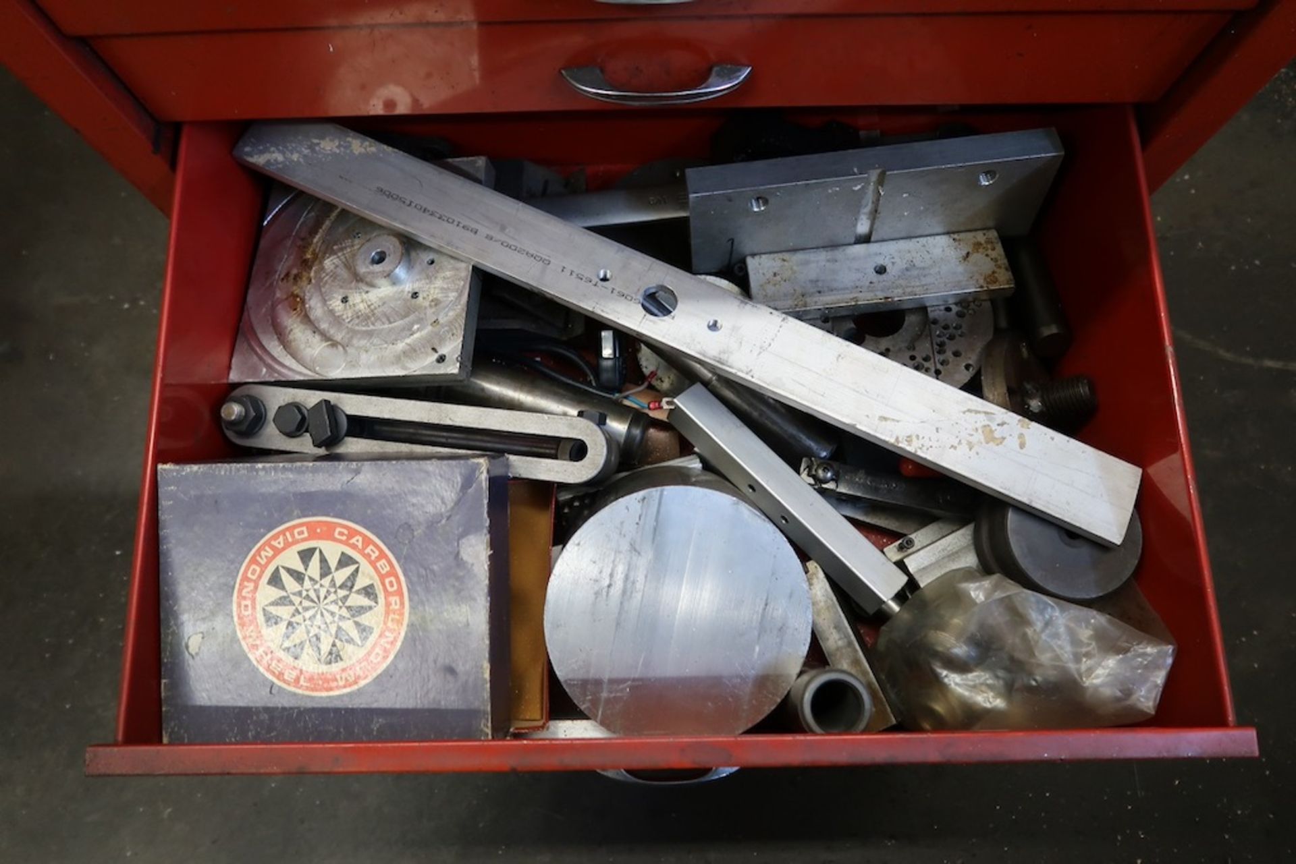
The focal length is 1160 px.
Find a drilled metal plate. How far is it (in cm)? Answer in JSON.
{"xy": [933, 340], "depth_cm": 70.1}
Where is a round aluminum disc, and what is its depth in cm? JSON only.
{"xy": [677, 614], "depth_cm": 60.8}
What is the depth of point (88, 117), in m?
0.592
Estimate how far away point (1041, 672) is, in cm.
61.1
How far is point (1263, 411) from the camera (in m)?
0.929
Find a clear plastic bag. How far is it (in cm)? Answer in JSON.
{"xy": [1015, 661], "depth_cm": 61.6}
